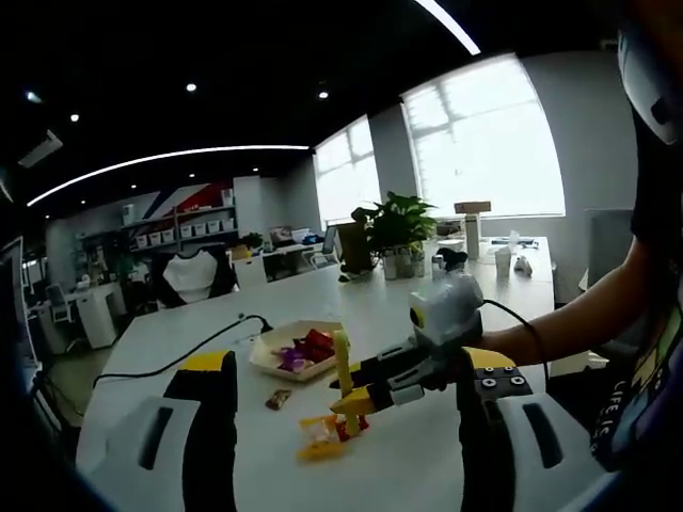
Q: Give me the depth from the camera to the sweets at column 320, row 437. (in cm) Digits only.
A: 20.0
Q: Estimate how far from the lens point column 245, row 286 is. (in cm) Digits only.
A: 262.1
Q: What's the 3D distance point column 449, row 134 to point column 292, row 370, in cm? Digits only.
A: 262.2
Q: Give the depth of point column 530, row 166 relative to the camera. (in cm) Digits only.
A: 147.3
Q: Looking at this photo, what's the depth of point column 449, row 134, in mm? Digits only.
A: 2064
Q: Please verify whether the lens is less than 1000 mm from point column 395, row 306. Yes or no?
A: Yes
